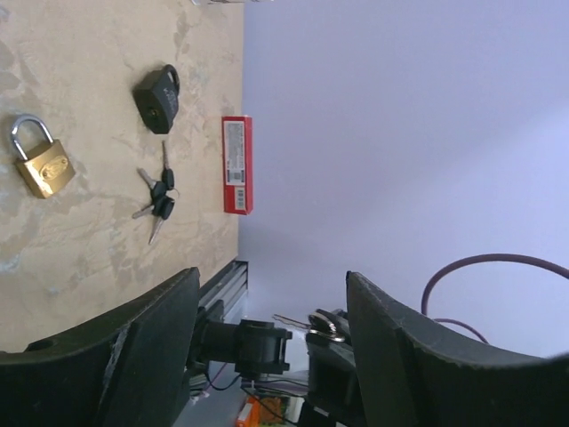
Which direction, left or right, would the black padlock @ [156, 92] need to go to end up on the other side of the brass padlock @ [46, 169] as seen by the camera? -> Left.
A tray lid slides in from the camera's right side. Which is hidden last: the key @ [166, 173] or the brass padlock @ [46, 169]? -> The brass padlock.
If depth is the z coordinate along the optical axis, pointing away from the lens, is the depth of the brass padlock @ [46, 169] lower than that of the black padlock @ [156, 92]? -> Yes.
